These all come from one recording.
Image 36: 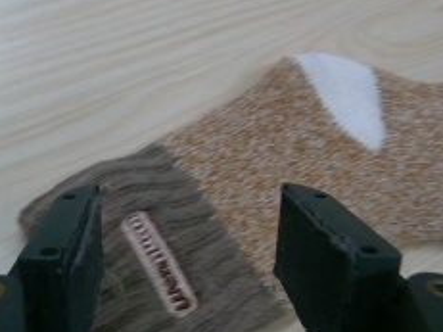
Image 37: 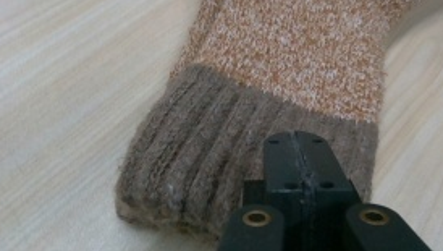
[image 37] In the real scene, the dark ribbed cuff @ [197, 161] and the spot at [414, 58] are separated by 5.9 inches, point to point.
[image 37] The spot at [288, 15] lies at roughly 7.0 inches from the camera.
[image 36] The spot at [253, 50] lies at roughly 9.2 inches from the camera.
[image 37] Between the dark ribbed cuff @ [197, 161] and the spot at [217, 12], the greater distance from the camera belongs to the spot at [217, 12].
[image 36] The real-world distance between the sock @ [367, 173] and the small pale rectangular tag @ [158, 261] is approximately 4.2 inches.
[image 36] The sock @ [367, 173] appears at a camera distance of 7.8 inches.
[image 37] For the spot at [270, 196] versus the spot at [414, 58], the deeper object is the spot at [414, 58].
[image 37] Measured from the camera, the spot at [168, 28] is 7.5 inches away.
